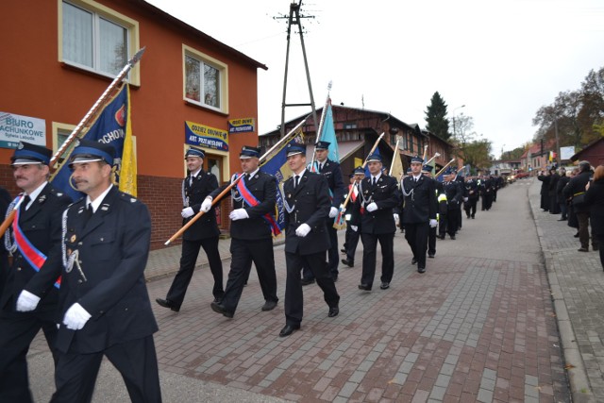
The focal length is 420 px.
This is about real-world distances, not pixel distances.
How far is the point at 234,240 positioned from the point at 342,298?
191 centimetres

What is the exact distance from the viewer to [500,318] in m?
5.16

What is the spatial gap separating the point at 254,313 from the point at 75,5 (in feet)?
27.5

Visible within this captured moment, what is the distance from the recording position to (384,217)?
6.48m

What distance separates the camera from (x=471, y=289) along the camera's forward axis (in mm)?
6625

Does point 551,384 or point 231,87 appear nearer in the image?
point 551,384

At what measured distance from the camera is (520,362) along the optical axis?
3.87m

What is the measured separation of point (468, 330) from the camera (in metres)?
4.72

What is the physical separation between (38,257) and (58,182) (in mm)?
2208

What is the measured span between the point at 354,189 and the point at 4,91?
6.81m

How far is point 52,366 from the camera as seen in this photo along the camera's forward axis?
12.8 feet

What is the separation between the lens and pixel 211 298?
642cm

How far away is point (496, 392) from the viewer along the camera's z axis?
330 cm

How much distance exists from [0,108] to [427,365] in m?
8.46

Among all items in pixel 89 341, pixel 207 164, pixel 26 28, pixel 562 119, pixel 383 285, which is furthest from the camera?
pixel 562 119

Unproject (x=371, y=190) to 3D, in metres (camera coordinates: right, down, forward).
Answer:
(1.12, -0.18, 6.73)

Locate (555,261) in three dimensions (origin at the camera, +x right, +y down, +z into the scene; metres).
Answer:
(5.07, 1.21, 8.32)

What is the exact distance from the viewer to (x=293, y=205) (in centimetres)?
491

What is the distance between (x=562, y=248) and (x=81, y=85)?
11.7 metres

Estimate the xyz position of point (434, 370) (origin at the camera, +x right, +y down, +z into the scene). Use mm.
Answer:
(1178, 1500, 3693)

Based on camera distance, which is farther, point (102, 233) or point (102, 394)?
point (102, 394)

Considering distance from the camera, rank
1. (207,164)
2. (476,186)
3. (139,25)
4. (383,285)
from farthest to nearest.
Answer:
(476,186) > (207,164) > (139,25) > (383,285)

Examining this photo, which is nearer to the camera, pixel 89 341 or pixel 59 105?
pixel 89 341
